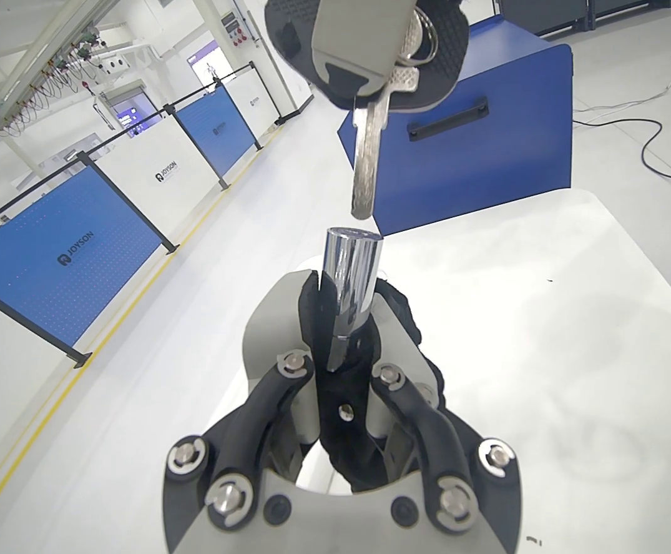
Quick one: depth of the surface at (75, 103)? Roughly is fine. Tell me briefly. 4394 mm or so.
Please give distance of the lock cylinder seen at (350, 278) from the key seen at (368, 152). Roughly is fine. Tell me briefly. Best guess: 40 mm.
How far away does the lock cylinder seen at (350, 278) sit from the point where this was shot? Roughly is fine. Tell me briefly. 101 mm, roughly.
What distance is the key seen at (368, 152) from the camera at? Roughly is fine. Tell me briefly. About 96 mm.
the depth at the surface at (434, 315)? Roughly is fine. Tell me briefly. 447 mm, roughly.
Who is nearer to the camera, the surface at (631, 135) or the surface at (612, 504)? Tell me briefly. That would be the surface at (612, 504).
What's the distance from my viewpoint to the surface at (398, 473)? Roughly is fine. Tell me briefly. 77 mm.
